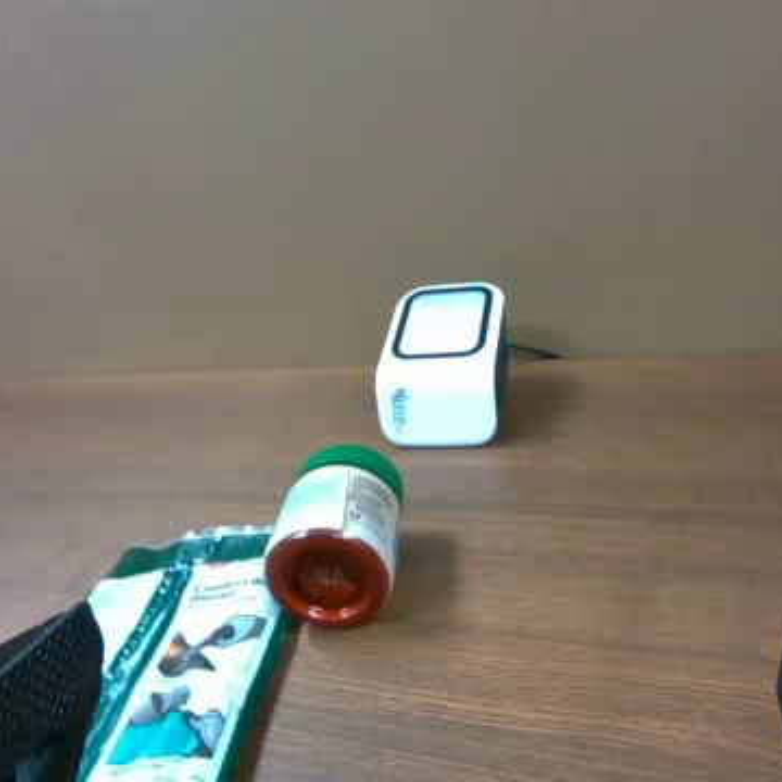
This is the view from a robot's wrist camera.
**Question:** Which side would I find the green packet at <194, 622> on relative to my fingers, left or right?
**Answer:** left

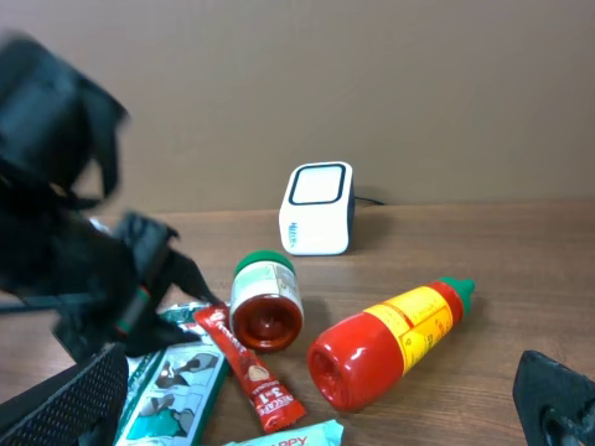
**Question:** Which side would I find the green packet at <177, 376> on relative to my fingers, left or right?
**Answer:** left

